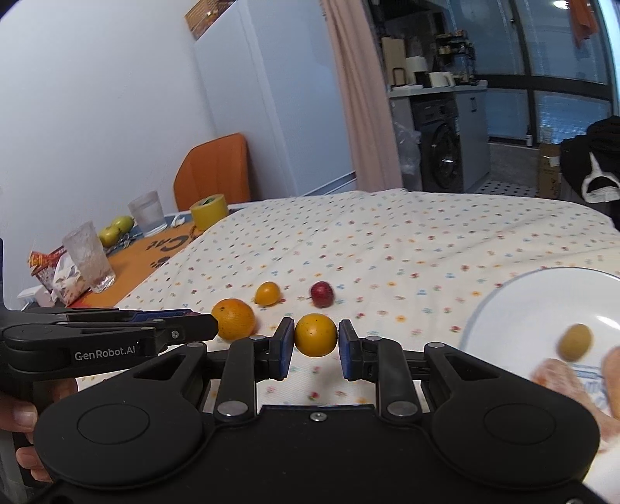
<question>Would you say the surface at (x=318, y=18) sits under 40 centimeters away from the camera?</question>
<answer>no</answer>
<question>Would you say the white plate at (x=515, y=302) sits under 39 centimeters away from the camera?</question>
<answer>yes</answer>
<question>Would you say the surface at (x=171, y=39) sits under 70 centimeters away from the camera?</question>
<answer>no</answer>
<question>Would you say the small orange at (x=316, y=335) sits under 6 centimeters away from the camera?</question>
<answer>no</answer>
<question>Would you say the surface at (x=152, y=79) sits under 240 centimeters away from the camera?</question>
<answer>yes</answer>
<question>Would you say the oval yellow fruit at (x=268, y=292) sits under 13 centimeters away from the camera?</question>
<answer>no</answer>
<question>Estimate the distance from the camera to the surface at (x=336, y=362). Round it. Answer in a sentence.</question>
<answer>The distance from the camera to the surface at (x=336, y=362) is 22 centimeters.</answer>
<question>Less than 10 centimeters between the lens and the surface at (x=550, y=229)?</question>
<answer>no</answer>
